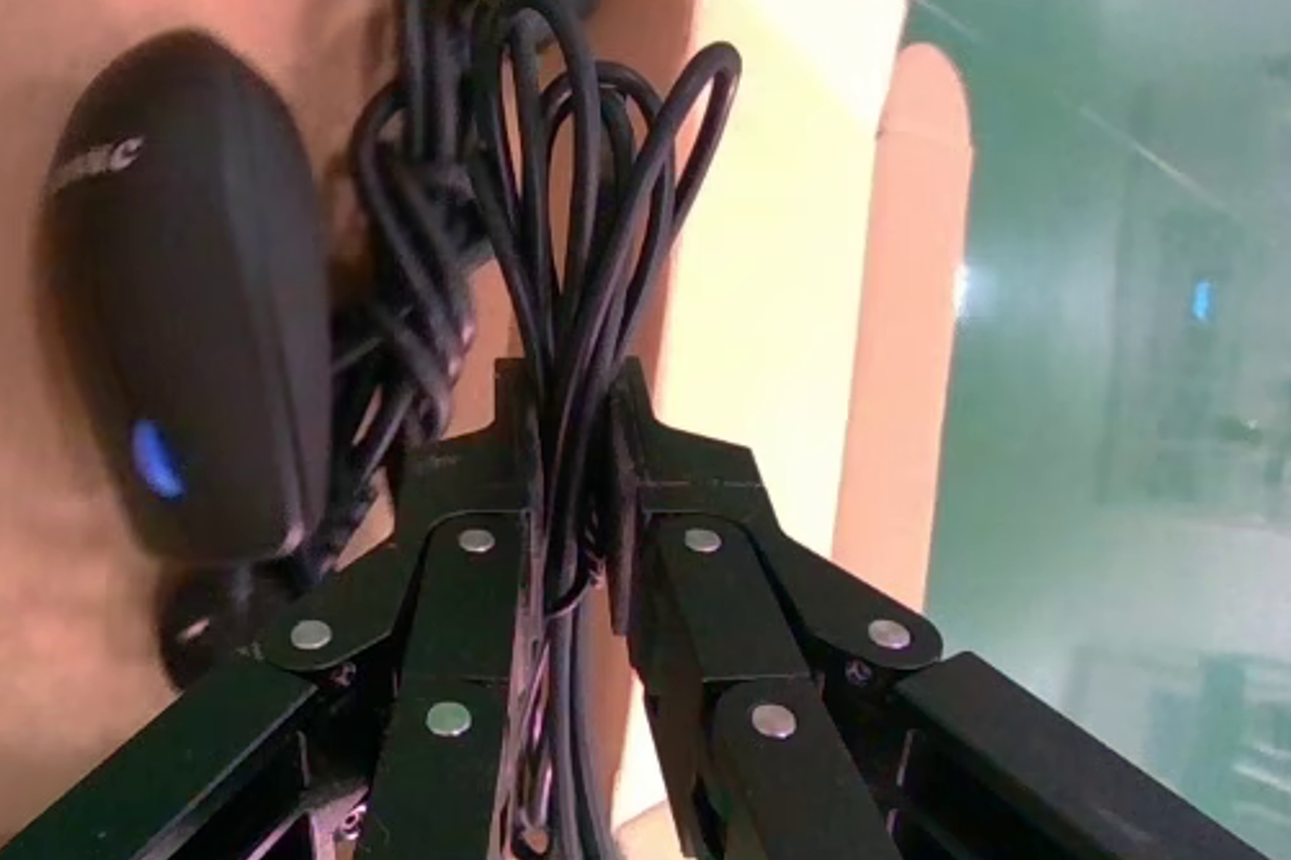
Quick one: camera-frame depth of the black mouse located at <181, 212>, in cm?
20.4 centimetres.

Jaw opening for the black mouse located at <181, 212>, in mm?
53 millimetres.

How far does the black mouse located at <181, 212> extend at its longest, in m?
0.103 metres.

